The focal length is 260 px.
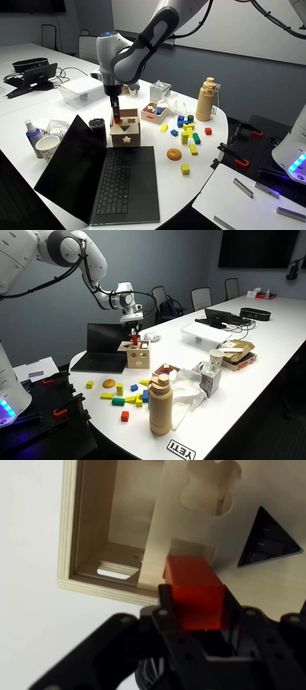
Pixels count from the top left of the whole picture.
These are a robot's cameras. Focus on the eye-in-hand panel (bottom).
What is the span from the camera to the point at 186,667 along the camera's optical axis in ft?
0.273

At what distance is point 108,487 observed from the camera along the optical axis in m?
0.281

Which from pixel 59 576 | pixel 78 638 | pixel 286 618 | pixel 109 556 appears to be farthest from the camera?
pixel 78 638

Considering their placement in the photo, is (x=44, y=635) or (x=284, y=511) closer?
(x=284, y=511)

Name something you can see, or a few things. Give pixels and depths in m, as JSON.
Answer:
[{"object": "red rectangular block", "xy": [196, 600], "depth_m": 0.151}]

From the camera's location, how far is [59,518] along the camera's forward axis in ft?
1.072

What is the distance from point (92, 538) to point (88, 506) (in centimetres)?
4.1

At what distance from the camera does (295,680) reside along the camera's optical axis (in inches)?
3.03

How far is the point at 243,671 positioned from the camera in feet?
0.301

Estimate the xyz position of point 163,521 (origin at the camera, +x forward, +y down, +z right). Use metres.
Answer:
(0.197, -0.041, 0.008)

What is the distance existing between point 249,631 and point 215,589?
0.153 ft

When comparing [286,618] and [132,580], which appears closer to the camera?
[286,618]

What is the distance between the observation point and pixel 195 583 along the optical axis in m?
0.151

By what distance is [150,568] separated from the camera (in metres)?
0.213

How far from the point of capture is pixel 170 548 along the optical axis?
0.669ft

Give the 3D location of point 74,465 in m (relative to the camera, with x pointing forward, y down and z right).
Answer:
(0.183, -0.079, -0.057)

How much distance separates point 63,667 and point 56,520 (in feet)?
0.907

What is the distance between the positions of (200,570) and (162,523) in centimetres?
5.0
